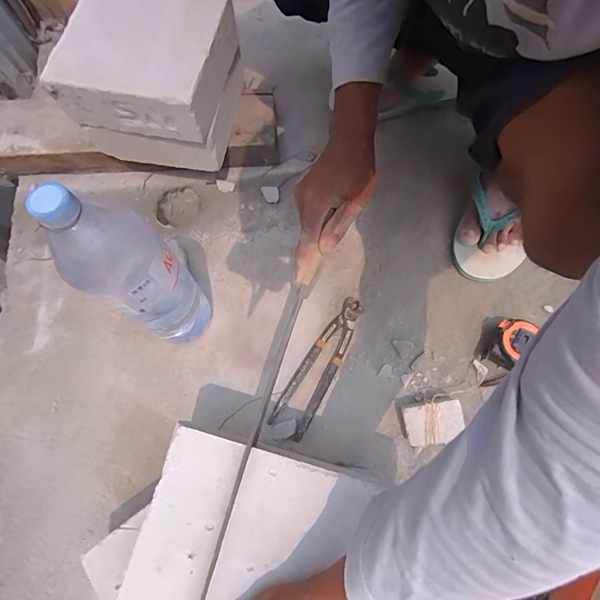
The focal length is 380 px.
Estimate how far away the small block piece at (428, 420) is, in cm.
50.9
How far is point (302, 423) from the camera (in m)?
0.545
